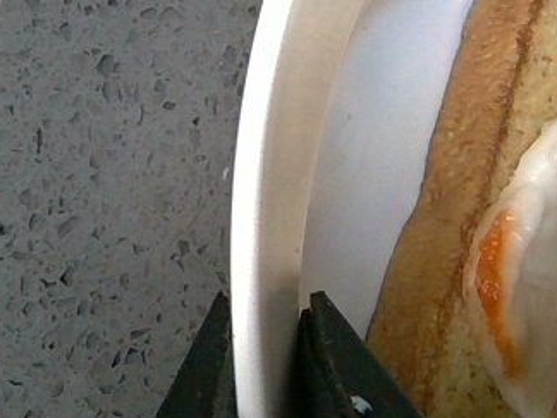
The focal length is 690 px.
The depth at point [220, 272] is 12 centimetres.
A string stretched from point [408, 239] to point [327, 301] would measure 5 centimetres.
The z-distance from the camera to point [446, 219] is 14 centimetres.
In this image, point [454, 248] is behind point [201, 410] by roughly 6 centimetres.
From the camera's viewpoint, the farther of point [408, 239] and point [327, 301] is point [408, 239].
